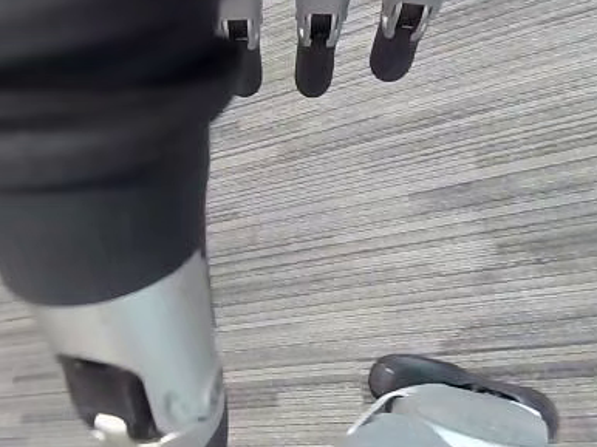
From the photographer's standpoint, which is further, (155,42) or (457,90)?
(457,90)

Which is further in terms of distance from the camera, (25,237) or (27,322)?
(27,322)

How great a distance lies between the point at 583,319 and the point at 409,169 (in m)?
0.241

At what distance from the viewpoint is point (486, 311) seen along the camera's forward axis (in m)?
0.548

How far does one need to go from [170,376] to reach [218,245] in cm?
59.2

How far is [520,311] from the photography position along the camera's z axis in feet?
1.770

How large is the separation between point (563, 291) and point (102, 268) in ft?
1.855

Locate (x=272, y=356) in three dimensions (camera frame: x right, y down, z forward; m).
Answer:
(-0.034, 0.170, 0.604)

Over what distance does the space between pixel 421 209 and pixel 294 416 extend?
0.297m

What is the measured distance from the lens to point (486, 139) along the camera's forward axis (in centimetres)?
57.9

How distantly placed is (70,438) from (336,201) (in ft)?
1.723

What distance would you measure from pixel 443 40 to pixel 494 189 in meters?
0.206

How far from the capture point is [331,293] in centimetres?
59.8

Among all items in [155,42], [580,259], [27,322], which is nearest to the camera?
[155,42]

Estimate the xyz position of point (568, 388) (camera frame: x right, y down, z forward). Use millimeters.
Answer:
(273, 168, 516)

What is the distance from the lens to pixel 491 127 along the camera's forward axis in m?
0.580

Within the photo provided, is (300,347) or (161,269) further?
(300,347)

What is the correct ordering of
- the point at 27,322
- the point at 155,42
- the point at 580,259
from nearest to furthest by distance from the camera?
the point at 155,42, the point at 580,259, the point at 27,322

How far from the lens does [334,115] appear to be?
2.104 ft

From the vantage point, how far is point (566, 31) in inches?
22.65

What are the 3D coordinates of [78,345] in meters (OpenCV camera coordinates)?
(-0.032, 0.017, 0.064)

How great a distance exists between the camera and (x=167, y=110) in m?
0.055

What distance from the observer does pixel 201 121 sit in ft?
0.200
